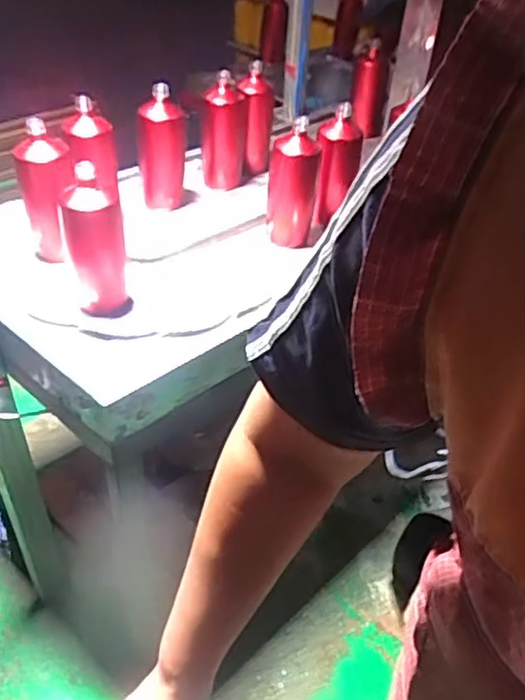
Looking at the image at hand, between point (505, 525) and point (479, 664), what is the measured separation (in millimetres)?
202

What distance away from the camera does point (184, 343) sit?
36.39 inches

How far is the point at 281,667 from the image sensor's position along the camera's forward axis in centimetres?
120.1

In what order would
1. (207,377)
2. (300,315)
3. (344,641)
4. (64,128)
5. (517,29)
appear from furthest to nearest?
1. (344,641)
2. (64,128)
3. (207,377)
4. (300,315)
5. (517,29)

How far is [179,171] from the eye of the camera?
1.248 metres

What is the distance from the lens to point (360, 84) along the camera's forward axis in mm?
1458

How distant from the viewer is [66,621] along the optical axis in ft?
4.184

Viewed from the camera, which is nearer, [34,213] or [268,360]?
[268,360]

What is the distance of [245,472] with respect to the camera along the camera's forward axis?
423mm

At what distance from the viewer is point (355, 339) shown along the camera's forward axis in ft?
0.812

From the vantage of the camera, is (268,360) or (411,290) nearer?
(411,290)

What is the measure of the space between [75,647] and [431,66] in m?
1.348

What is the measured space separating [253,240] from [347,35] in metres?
1.254

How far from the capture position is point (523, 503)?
0.242 metres

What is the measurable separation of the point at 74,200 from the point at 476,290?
70.5 centimetres

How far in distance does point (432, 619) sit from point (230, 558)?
0.152 m

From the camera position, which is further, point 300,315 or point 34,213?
point 34,213

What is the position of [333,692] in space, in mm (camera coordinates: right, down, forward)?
(131, 634, 1171)

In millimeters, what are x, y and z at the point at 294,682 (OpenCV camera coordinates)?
(59, 620, 1182)

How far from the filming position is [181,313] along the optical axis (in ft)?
3.052

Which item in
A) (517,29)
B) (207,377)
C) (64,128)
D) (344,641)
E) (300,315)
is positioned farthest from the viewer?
(344,641)

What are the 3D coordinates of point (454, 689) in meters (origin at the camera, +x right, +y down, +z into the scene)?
(0.131, 0.232, 0.430)

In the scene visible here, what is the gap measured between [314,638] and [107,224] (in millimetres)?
876
